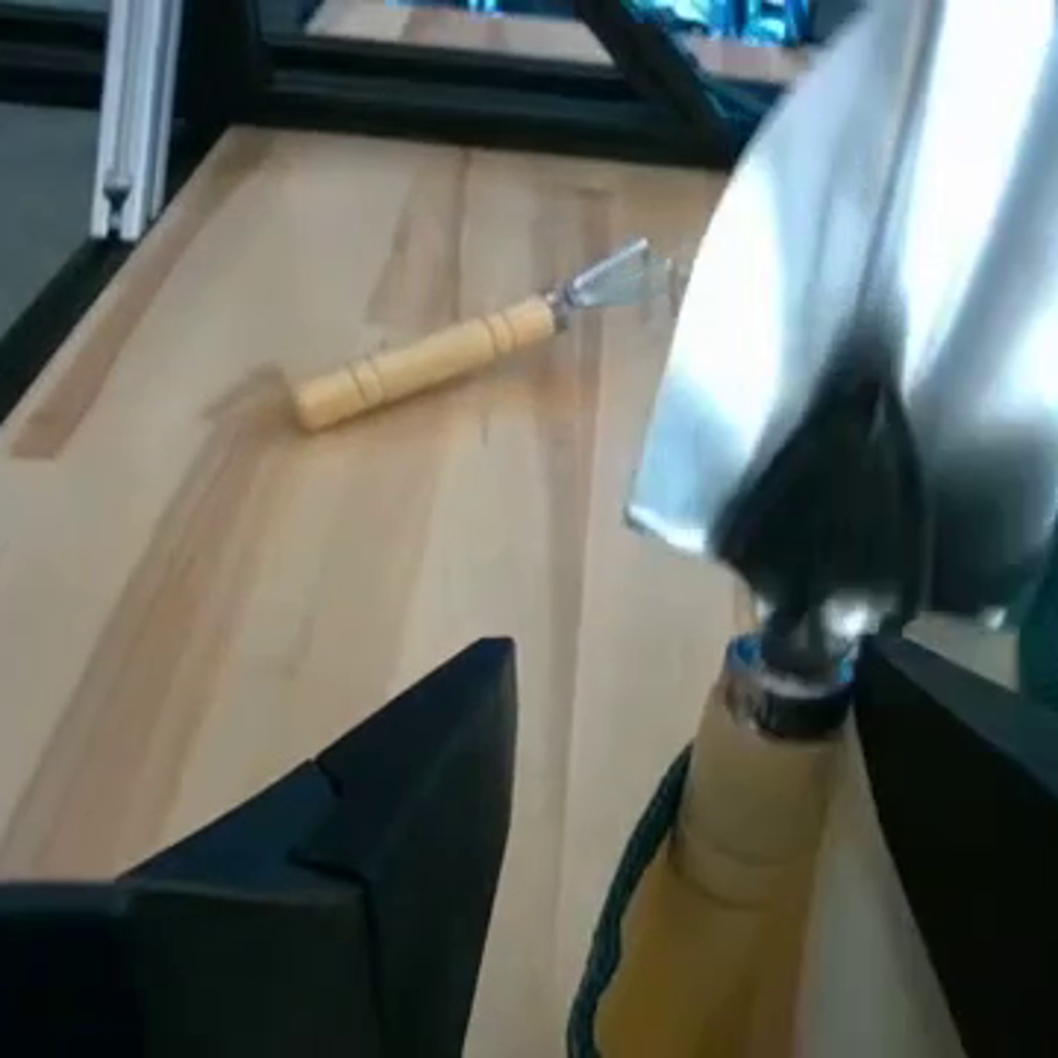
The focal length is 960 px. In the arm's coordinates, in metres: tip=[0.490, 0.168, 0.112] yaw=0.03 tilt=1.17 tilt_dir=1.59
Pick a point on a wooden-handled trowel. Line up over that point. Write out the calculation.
Wooden-handled trowel: pixel (874, 324)
Where the gripper would land: (648, 1048)
Gap right in the image ≈ 0.015 m
Gap up in the image ≈ 0.017 m
Image right, in the arm's axes = (cos(yaw), sin(yaw)) = (cos(0.03), sin(0.03)) = (1.000, 0.030)
Image up, in the arm's axes = (-sin(yaw), cos(yaw)) = (-0.030, 1.000)
Move = gap right · image right + gap up · image up = 0.015 · (1.000, 0.030) + 0.017 · (-0.030, 1.000) = (0.014, 0.017) m
New position = tip + move = (0.490, 0.168) + (0.014, 0.017) = (0.504, 0.185) m
Length of the move = √(0.014² + 0.017²) = 0.022 m
Lined up to begin with (within 0.02 m)? 0.022 ≥ 0.02, so no
